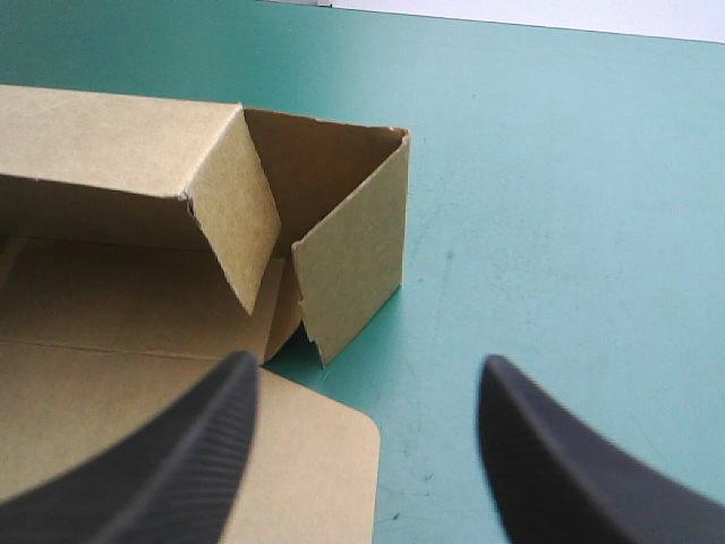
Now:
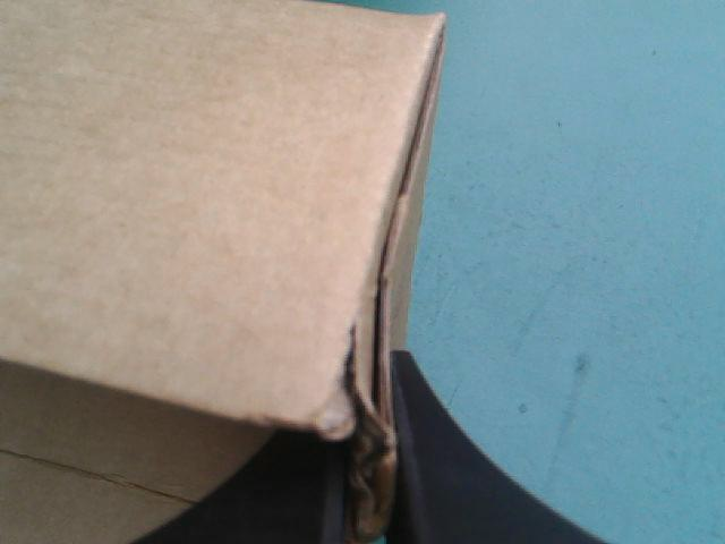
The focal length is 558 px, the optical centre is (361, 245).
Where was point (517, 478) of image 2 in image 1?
[421, 312]
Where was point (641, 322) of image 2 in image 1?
[480, 230]
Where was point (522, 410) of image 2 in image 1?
[420, 281]
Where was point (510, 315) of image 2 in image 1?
[408, 237]
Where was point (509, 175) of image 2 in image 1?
hidden
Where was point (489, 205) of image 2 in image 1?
hidden
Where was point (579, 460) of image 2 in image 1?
[453, 299]
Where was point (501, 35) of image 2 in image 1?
[385, 96]
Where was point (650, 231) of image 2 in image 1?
[480, 186]
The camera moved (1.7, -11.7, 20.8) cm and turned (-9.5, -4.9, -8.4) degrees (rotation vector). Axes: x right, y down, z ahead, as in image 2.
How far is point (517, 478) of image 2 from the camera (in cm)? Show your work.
Match in image 1: (421, 312)
Lens distortion: small
Without the rotation = (421, 312) rotated by (9.5, 4.9, 8.4) degrees = (465, 231)
Shift in y = 231 − 478 = -247 px
Pixels from centre = 231 − 245 = -14 px
Depth = (focal length × move down − pixels from centre × move ahead) / shift = (558 × (-11.7) − (-14) × 20.8) / (-247) = (-6528.6 − (-291.2)) / (-247) = -6237.4 / (-247) = 25.3 cm
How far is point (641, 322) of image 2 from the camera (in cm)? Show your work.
Match in image 1: (480, 230)
Lens distortion: small
Without the rotation = (480, 230) rotated by (9.5, 4.9, 8.4) degrees = (541, 157)
Shift in y = 157 − 322 = -165 px
Pixels from centre = 157 − 245 = -88 px
Depth = (focal length × move down − pixels from centre × move ahead) / shift = (558 × (-11.7) − (-88) × 20.8) / (-165) = (-6528.6 − (-1830.4)) / (-165) = -4698.2 / (-165) = 28.5 cm
